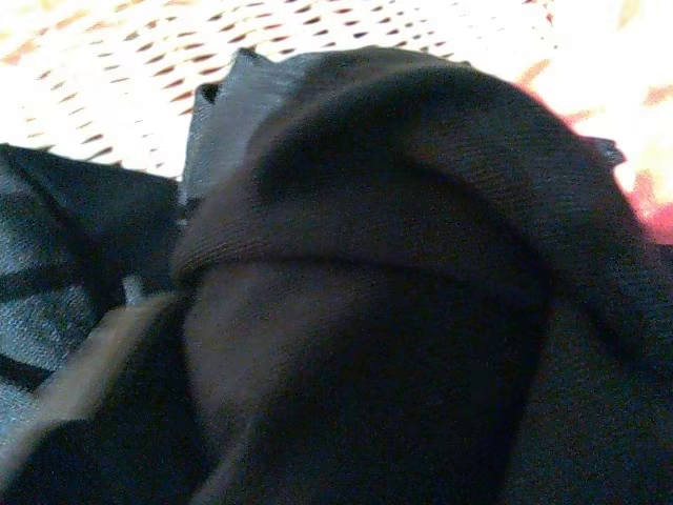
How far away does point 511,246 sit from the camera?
0.214ft

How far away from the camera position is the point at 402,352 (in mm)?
62

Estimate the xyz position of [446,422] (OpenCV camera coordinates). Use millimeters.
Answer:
(17, 26, 63)

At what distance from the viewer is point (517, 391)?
65 millimetres

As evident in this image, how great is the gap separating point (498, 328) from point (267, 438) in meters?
0.039

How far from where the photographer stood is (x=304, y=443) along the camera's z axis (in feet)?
0.199

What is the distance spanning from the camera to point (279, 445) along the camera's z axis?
60mm

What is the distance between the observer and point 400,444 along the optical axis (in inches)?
2.44

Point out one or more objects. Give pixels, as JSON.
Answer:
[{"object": "black garment", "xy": [358, 263]}]

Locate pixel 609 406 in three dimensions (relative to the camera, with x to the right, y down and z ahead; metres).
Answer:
(0.041, 0.022, 0.060)

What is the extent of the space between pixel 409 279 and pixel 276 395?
26mm

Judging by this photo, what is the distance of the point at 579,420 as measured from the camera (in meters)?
0.060

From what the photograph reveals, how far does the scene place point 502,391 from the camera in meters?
0.065
